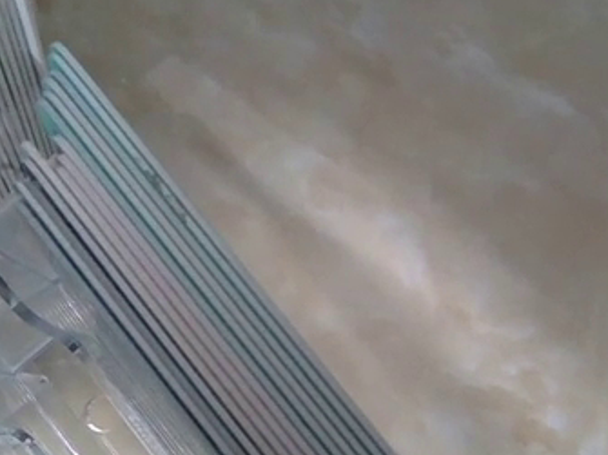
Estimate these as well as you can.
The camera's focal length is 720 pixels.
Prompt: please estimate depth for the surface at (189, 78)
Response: About 0.200 metres

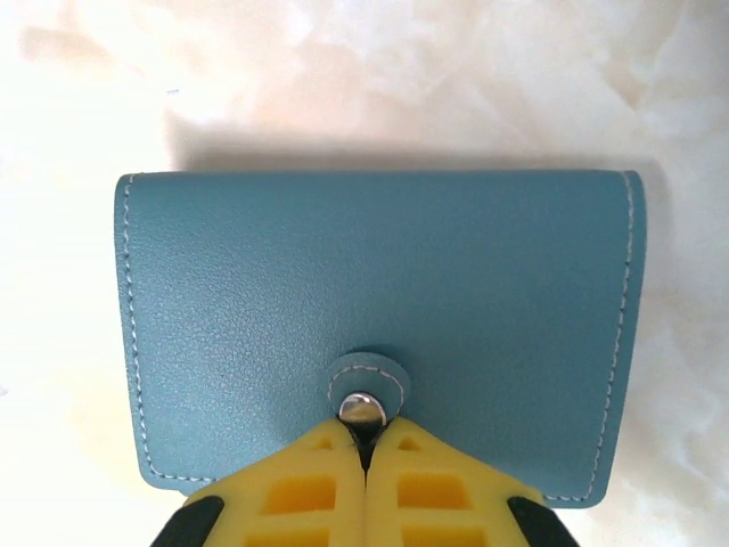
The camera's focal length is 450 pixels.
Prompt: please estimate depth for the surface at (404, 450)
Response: About 0.077 metres

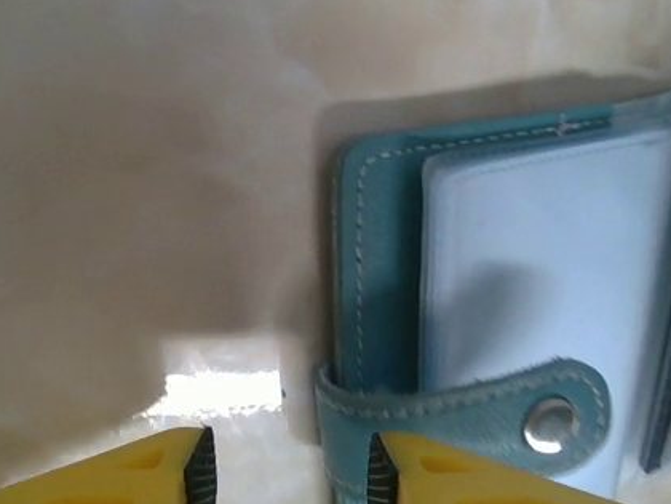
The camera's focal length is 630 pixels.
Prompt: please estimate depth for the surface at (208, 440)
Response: About 0.087 metres

